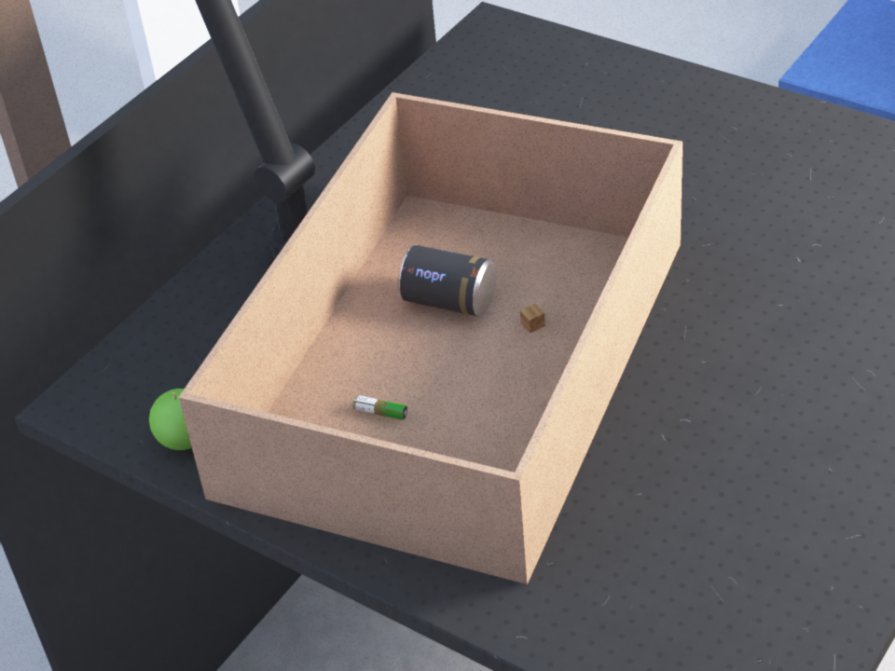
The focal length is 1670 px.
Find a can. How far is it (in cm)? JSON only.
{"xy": [447, 280], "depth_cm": 210.8}
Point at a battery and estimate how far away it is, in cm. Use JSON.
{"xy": [379, 407], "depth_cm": 201.9}
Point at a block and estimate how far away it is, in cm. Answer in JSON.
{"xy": [532, 318], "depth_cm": 210.4}
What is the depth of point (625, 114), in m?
2.447
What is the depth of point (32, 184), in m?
2.139
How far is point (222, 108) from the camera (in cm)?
240.4
